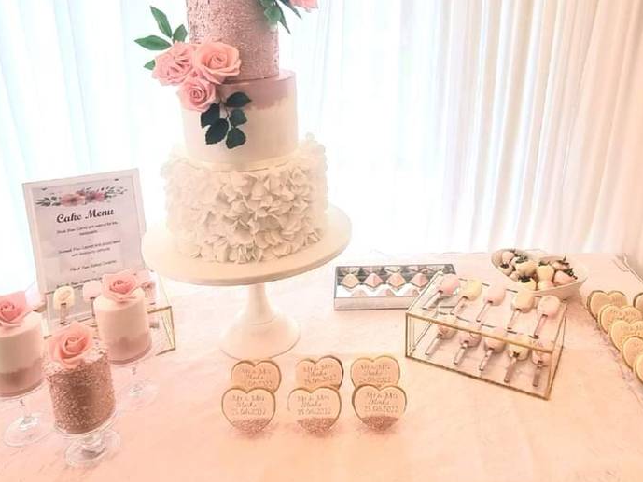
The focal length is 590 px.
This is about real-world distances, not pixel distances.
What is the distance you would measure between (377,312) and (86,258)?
630 mm

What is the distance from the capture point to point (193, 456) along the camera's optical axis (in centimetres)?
95

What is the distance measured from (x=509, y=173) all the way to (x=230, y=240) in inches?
37.7

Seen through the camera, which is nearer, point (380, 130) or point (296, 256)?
point (296, 256)

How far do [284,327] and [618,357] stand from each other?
2.18 ft

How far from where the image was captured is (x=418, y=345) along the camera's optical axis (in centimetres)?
120

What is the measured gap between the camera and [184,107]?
102 centimetres

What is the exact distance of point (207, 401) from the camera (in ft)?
3.52

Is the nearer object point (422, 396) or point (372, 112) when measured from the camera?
point (422, 396)

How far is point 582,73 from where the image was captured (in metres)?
1.52

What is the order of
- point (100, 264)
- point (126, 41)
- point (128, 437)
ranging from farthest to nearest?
1. point (126, 41)
2. point (100, 264)
3. point (128, 437)

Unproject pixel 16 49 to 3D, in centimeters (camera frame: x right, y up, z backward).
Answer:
(-86, 54, -171)

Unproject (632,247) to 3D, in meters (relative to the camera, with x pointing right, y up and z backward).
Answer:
(0.84, -0.02, -1.56)

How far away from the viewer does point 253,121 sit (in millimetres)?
1026

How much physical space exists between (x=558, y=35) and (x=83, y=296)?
4.28ft

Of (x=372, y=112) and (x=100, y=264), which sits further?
(x=372, y=112)

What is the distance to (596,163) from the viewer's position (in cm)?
156

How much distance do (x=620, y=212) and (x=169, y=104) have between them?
1288mm

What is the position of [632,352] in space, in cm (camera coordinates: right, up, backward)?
(58, -21, -107)

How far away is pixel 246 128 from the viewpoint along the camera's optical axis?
1032mm

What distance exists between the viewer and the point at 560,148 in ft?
5.30

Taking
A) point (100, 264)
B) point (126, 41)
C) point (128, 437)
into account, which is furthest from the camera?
point (126, 41)

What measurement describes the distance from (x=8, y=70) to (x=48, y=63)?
0.11 m
